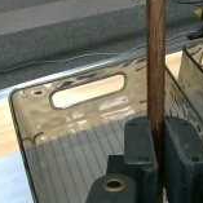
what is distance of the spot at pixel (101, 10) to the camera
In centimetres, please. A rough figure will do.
166 cm from the camera.
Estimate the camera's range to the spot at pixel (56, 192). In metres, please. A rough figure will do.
That's 0.28 m.
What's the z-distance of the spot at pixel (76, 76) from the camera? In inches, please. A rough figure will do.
Its depth is about 11 in.
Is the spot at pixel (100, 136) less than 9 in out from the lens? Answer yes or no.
No.
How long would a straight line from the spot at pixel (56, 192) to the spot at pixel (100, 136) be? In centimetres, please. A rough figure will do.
Roughly 8 cm in a straight line.
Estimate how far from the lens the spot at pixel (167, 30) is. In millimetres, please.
I'd estimate 1517 mm.
